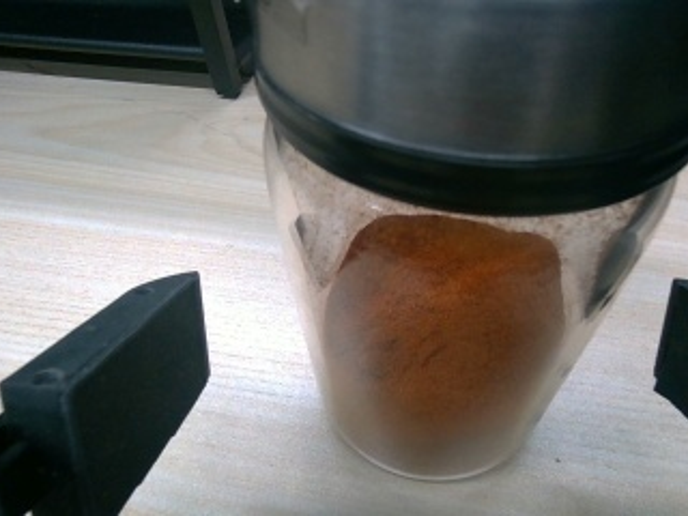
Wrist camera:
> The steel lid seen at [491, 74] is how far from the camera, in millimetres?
~53 mm.
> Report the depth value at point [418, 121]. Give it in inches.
~2.3 in.
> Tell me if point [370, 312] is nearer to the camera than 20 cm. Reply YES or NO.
YES.
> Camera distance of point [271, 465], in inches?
~6.5 in.
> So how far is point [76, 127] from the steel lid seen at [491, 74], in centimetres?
~35.6 cm.
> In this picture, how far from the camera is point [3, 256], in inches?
~9.9 in.
